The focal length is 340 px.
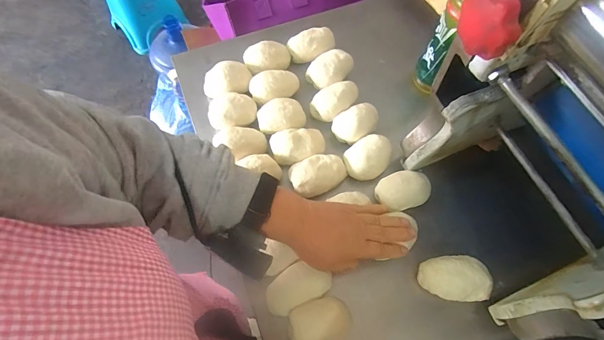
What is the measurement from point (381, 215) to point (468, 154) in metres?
0.208

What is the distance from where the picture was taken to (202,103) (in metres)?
0.636

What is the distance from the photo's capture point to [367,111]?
52.1 cm

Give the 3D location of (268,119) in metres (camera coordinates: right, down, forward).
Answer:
(-0.050, -0.076, 0.516)

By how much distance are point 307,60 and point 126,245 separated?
18.10 inches

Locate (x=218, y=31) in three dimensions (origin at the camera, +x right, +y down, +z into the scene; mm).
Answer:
(-184, -304, 747)

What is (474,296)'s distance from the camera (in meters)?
0.428

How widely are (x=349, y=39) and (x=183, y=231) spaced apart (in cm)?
45.3

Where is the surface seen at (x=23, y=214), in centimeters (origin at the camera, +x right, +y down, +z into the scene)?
(-13.2, 2.1, 16.1)

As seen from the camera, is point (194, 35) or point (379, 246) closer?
point (379, 246)

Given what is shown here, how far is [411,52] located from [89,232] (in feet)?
1.946

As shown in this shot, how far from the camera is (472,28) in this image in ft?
0.776

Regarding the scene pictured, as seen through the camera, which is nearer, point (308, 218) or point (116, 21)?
point (308, 218)

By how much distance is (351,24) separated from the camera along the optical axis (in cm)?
63.7

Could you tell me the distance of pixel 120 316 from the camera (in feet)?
0.579

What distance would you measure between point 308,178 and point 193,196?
0.599 ft

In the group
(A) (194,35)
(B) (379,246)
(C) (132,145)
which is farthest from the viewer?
(A) (194,35)

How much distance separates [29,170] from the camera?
0.158 m

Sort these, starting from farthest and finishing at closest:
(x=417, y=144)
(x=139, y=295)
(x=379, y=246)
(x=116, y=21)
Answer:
(x=116, y=21) > (x=417, y=144) > (x=379, y=246) > (x=139, y=295)

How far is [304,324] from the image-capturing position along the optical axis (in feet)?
1.320

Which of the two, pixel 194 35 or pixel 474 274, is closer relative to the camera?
pixel 474 274

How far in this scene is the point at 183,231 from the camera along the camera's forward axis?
0.345 metres

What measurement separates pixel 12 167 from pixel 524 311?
18.50 inches
